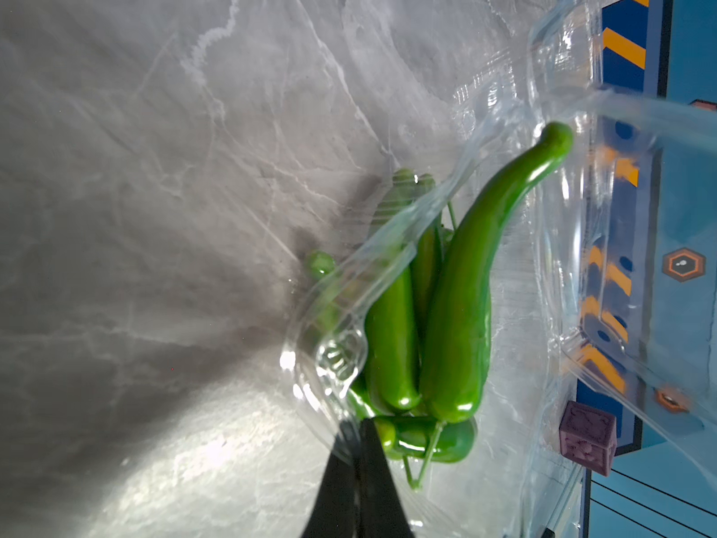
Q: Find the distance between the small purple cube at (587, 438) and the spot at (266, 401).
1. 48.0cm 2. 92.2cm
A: 1
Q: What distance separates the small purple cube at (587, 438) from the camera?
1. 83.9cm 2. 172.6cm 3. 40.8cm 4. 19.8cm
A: 3
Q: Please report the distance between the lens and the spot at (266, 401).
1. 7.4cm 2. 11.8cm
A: 2
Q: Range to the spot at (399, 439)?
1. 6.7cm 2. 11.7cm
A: 2
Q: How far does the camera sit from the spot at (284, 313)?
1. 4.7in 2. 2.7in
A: 1
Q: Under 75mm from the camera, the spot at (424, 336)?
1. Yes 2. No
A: 2
